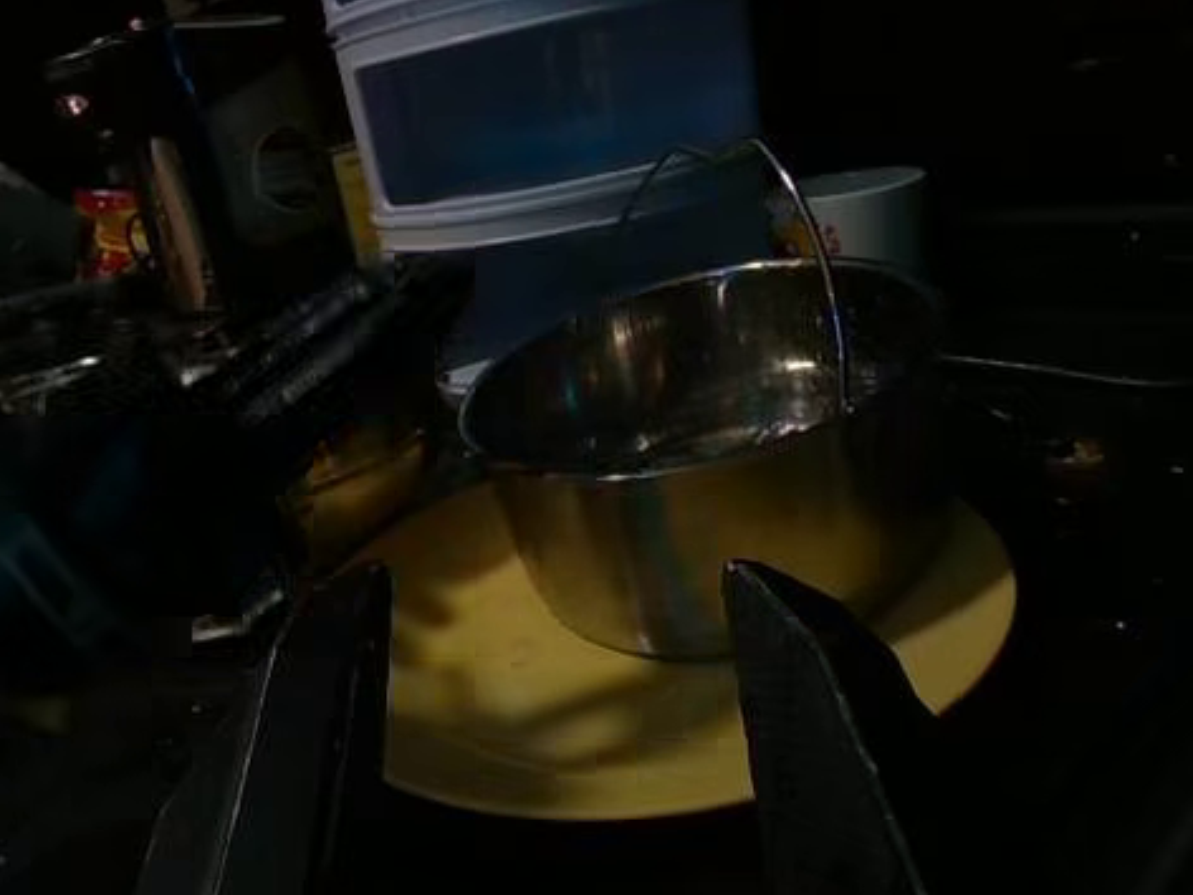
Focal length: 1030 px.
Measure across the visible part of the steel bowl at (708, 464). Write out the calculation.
Physical size ~ 12.4 cm
Opposite edges: (509, 518), (936, 403)
Size in pixels = sqrt((936 - 509)**2 + (518 - 403)**2) = 442 px
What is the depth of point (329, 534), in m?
0.379
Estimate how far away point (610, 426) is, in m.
0.383
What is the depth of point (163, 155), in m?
0.782
